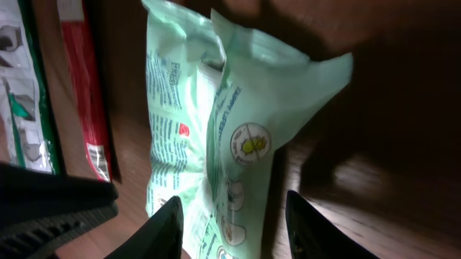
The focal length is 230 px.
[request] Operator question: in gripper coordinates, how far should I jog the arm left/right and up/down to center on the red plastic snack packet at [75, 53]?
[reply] 10.0 centimeters to the left, 5.3 centimeters up
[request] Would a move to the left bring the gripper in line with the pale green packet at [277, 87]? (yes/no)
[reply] no
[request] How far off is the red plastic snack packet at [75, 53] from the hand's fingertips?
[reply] 14.2 centimeters
